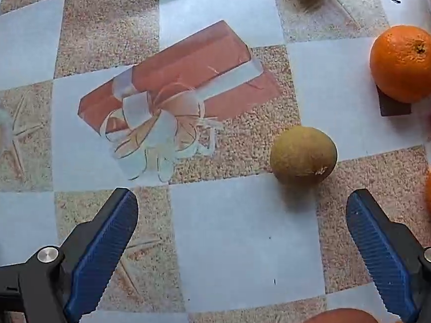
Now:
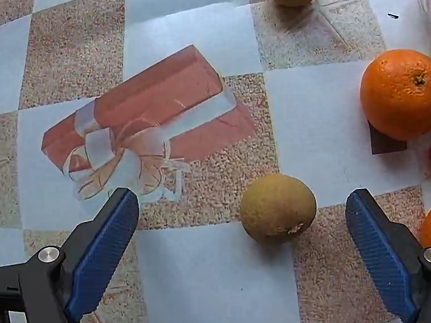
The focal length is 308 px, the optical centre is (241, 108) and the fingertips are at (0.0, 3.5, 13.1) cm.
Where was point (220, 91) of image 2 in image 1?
[249, 59]
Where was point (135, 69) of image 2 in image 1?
[171, 40]
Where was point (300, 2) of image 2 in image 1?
out of view
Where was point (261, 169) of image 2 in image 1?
[286, 127]
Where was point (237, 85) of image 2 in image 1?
[264, 55]
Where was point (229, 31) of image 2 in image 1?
[255, 9]
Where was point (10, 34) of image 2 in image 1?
[43, 11]
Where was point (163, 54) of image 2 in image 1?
[196, 28]
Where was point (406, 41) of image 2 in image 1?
[407, 21]
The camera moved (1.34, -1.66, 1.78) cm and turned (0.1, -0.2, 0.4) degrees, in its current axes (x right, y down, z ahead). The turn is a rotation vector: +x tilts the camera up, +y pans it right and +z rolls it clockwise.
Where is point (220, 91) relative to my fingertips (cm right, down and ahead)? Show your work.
Same point in image 1: (249, 59)
Lens distortion: small
Corrected for the turn = (249, 59) rotated by (-0.1, 0.2, -0.4) degrees = (250, 59)
Disparity in y = 59 - 91 = -32 px
Pixels from centre = 59 - 108 = -49 px
Depth = (focal length * move down - pixels from centre * move ahead) / disparity = (308 * (-1.66) - (-49) * 1.78) / (-32) = (-511.28 - (-87.22)) / (-32) = -424.06 / (-32) = 13.3 cm
Right of the camera = (x - centre x) * depth / focal length = (220 - 241) * 13.3 / 308 = -0.9 cm
Down from the camera = (y - centre y) * depth / focal length = (91 - 108) * 13.3 / 308 = -0.7 cm
From the fingertips = (right, down, depth) - fingertips = (-0.9, -0.7, 13.3) - (0.0, 3.5, 13.1) = (-0.9, -4.2, 0.2) cm
Between the fingers? no
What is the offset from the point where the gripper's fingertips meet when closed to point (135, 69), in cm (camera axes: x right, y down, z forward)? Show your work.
Same point in image 1: (171, 40)
Lens distortion: small
Corrected for the turn = (171, 40) rotated by (-0.1, 0.2, -0.4) degrees = (172, 41)
Disparity in x = 172 - 135 = 37 px
Pixels from centre = 172 - 241 = -69 px
Depth = (focal length * move right - pixels from centre * move ahead) / disparity = (308 * 1.34 - (-69) * 1.78) / 37 = (412.72 - (-122.82)) / 37 = 535.54 / 37 = 14.5 cm
Right of the camera ≈ -5.2 cm
Down from the camera ≈ -1.9 cm
From the fingertips = (right, down, depth) - fingertips = (-5.2, -1.9, 14.5) - (0.0, 3.5, 13.1) = (-5.2, -5.4, 1.4) cm
Between the fingers? no
